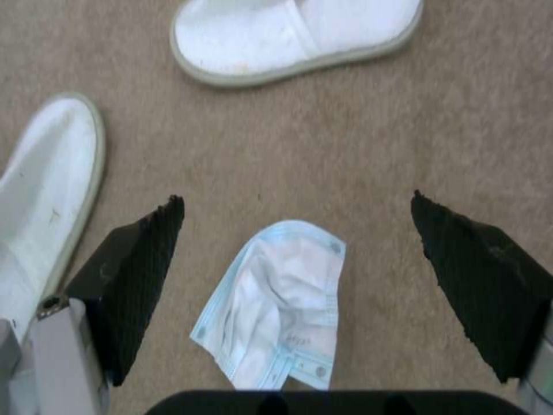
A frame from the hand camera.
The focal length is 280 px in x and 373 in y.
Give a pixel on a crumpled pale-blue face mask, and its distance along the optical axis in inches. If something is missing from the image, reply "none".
x=276, y=305, 9.0 in

